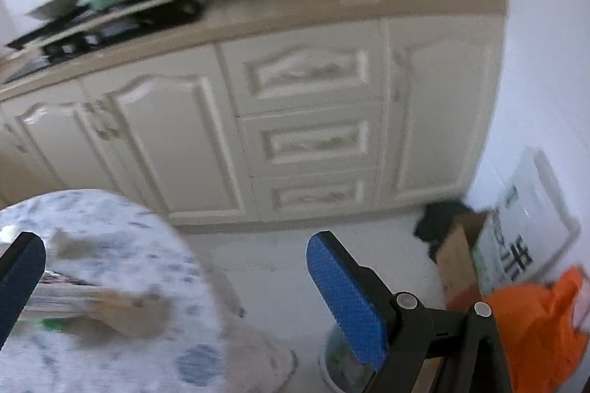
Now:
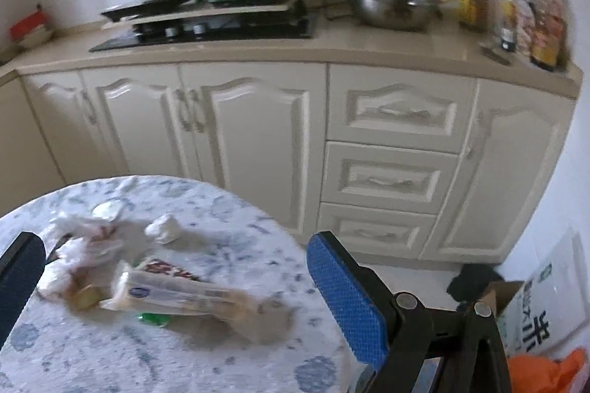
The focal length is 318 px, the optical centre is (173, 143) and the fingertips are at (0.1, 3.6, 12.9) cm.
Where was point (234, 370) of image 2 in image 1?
[120, 364]
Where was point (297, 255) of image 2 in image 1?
[175, 245]
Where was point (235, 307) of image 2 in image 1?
[106, 305]
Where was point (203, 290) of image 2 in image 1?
[78, 293]
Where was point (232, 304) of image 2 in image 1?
[103, 302]
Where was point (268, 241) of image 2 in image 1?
[147, 236]
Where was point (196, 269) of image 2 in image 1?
[83, 273]
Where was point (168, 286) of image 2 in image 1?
[50, 293]
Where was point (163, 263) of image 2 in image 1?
[56, 272]
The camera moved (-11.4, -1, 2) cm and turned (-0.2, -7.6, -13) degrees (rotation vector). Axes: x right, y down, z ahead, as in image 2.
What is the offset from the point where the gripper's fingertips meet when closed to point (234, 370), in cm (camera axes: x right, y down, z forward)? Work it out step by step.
In image 1: (120, 364)
Lens distortion: too large to triangulate
Depth ≈ 22.0 cm
Right of the camera ≈ 5.3 cm
Down from the camera ≈ 19.7 cm
From the fingertips = (right, down, depth) - fingertips = (5.3, 19.7, 22.0) - (0.1, 3.6, 12.9) = (5.2, 16.1, 9.1) cm
Is that point where the fingertips would close? no
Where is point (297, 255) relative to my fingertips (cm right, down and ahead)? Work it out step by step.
In image 1: (175, 245)
Lens distortion: too large to triangulate
Depth ≈ 31.1 cm
Right of the camera ≈ 13.6 cm
Down from the camera ≈ 12.2 cm
From the fingertips = (right, down, depth) - fingertips = (13.6, 12.2, 31.1) - (0.1, 3.6, 12.9) = (13.5, 8.6, 18.2) cm
Is that point where the fingertips would close? no
